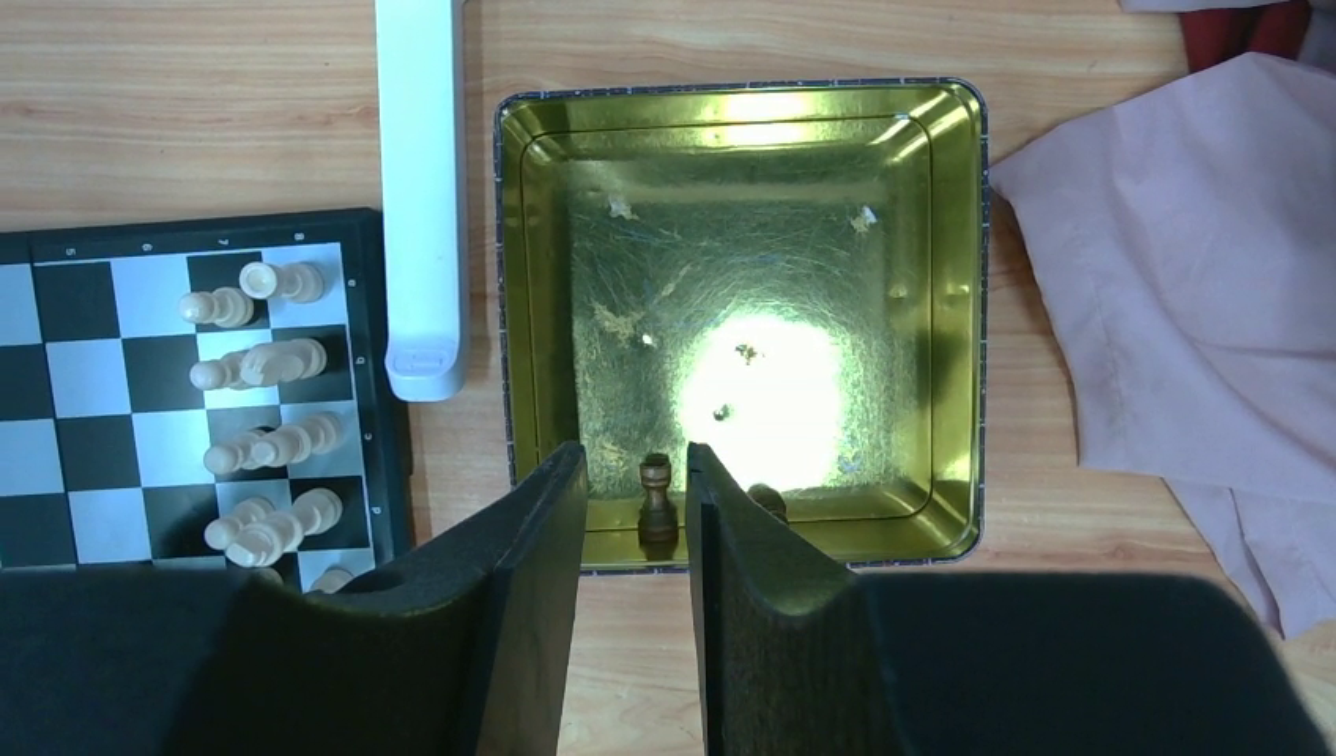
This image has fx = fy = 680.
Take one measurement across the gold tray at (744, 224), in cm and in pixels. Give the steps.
True size ≈ 17.1 cm
Opposite edges: (501, 331), (983, 318)
Size in the image = √((983 − 501)² + (331 − 318)²) = 482 px
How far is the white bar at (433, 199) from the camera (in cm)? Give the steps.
True size ≈ 3.2 cm
Opposite edges: (383, 201), (464, 199)
Size in the image = √((464 − 383)² + (201 − 199)²) = 81 px
Distance = focal length × true size / size in the image = 680 × 3.2 / 81 = 26.9 cm
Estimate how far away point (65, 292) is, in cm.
27.5
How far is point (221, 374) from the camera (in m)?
0.25
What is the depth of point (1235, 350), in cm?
26.5
